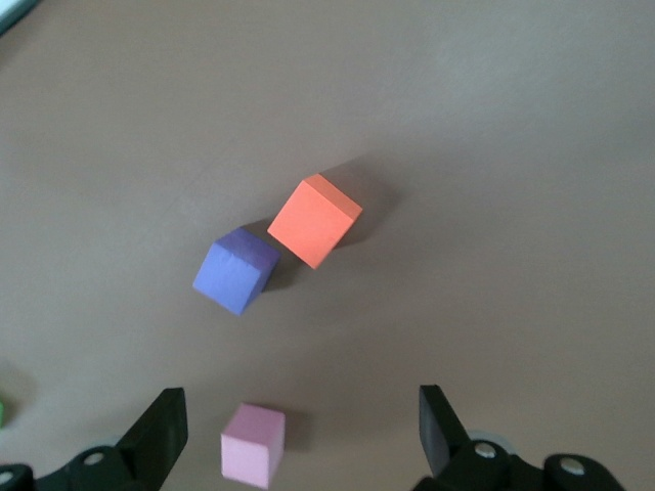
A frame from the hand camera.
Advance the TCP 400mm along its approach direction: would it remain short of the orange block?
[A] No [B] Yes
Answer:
A
